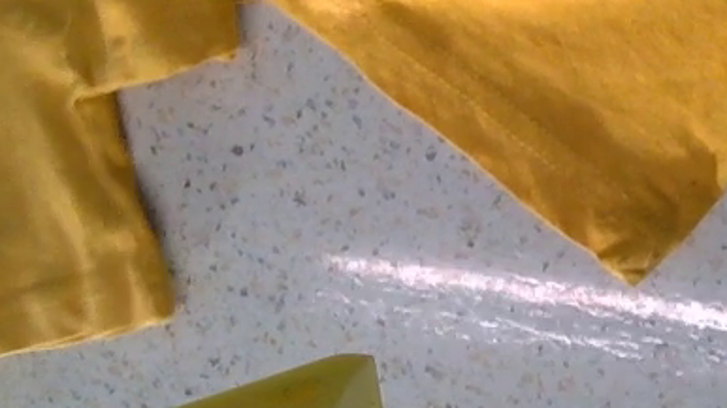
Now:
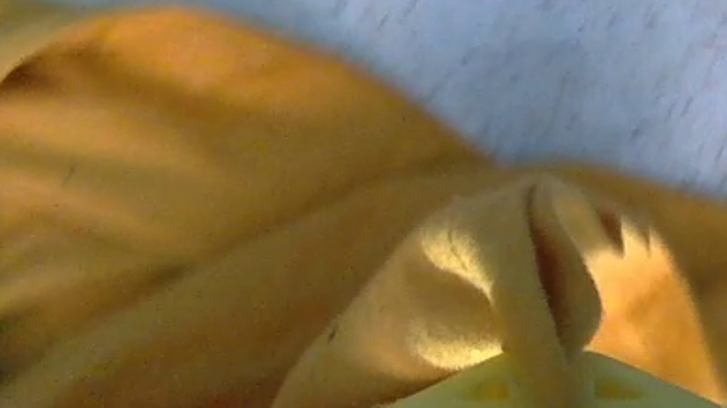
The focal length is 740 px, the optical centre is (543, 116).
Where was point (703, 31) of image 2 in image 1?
out of view
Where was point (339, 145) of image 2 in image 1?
out of view
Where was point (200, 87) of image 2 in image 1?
out of view
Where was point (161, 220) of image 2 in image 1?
out of view
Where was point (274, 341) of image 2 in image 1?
out of view
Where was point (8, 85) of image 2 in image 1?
out of view
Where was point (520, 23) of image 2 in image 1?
out of view
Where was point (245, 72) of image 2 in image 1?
out of view
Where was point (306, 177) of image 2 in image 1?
out of view
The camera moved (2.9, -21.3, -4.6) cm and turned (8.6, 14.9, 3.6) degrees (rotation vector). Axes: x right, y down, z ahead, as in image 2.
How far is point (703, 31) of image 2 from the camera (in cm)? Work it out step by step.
In image 1: out of view, so can't triangulate
Depth: about 21.1 cm
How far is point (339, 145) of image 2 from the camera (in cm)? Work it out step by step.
In image 1: out of view, so can't triangulate
Depth: about 20.7 cm
